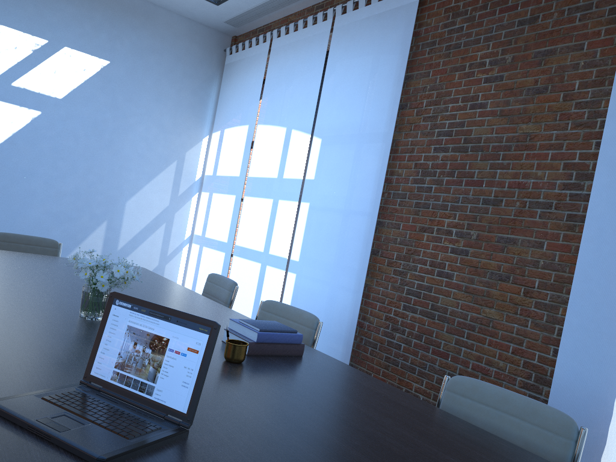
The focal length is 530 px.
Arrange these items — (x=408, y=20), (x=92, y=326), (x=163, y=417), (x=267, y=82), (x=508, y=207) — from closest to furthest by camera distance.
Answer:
(x=163, y=417) < (x=92, y=326) < (x=508, y=207) < (x=408, y=20) < (x=267, y=82)

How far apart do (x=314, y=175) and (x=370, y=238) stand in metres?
1.16

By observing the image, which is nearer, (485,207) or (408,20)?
(485,207)

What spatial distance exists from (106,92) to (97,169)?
3.25 ft

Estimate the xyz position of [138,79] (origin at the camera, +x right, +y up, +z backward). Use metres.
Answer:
(-2.27, 2.30, -7.11)

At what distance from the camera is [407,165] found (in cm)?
460

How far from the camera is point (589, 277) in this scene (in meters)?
3.17

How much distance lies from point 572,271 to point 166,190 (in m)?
5.65

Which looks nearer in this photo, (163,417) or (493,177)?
(163,417)

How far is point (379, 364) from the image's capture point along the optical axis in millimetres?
4556

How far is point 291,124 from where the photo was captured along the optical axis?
604 centimetres

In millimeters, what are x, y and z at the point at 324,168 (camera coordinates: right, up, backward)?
(168, 851, -5427)

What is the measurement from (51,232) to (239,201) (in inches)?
94.6

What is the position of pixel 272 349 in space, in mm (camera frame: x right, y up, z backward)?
(-154, -417, -2291)

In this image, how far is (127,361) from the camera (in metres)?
1.44

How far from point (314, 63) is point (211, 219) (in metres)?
2.62

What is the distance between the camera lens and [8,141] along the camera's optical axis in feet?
20.8

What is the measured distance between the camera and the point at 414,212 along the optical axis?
4470 mm

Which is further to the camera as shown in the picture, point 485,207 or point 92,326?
point 485,207

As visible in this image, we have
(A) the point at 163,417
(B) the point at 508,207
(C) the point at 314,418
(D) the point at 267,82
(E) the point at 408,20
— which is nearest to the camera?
(A) the point at 163,417

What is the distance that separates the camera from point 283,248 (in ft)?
19.1

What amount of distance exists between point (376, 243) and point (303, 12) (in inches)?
129

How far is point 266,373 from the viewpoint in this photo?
2002 mm
